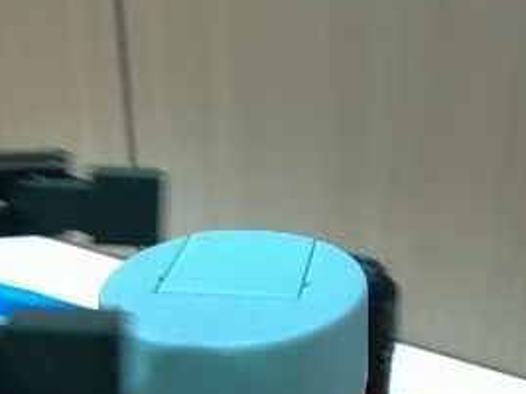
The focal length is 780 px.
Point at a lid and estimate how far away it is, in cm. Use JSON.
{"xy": [245, 345], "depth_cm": 11.2}
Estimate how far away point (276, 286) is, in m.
0.127
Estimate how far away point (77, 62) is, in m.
0.662
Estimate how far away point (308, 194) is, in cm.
59.0
